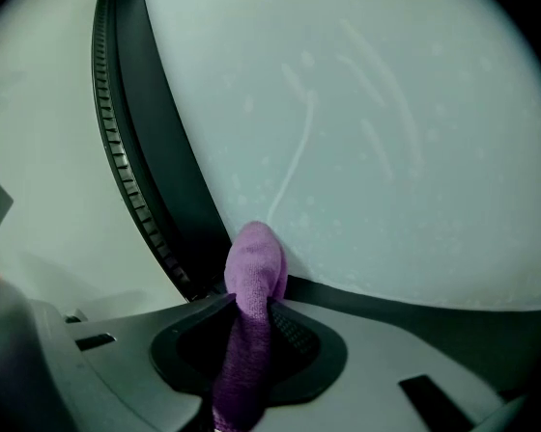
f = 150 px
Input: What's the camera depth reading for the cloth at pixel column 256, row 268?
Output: 10.5 cm
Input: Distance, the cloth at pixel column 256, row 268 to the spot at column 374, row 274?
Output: 8.5 cm
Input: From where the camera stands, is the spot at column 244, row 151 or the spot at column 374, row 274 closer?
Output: the spot at column 374, row 274
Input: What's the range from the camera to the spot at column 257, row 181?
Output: 12.0 cm
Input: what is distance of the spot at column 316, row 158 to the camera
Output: 8.2 cm
